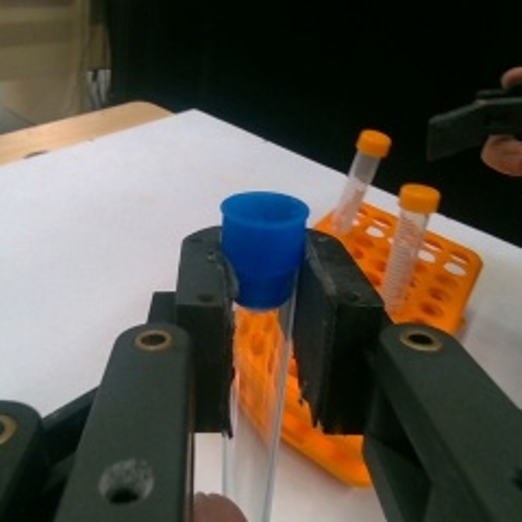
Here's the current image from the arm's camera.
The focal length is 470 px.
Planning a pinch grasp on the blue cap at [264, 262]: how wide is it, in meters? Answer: about 0.016 m
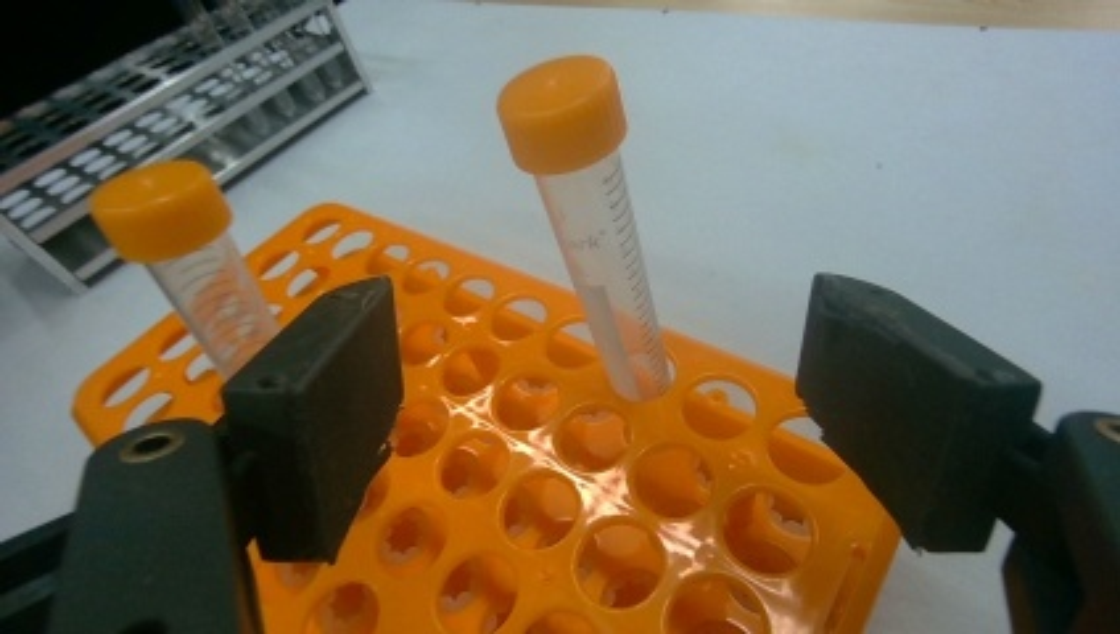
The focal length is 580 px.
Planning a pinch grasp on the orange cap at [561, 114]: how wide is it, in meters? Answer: about 0.020 m
